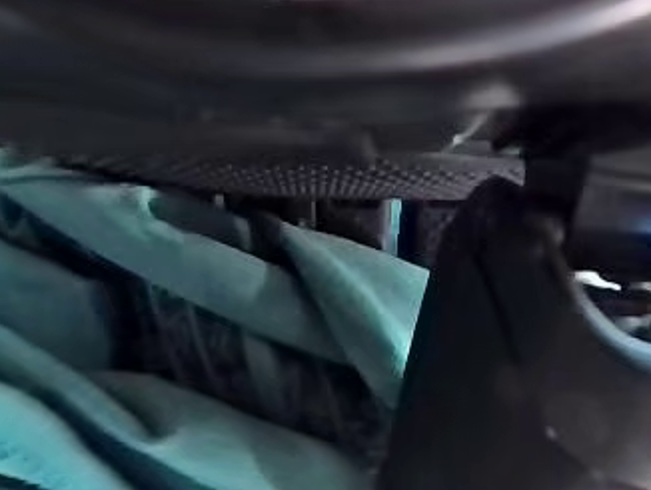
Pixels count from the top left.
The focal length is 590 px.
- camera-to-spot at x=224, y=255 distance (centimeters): 9
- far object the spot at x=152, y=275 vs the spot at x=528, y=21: spot at x=152, y=275
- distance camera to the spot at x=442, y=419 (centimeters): 6
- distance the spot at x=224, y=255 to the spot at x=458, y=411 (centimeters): 4
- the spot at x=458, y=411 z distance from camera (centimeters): 6
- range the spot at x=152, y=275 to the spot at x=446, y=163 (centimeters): 5
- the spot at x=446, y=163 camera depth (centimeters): 7
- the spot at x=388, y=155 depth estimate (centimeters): 7
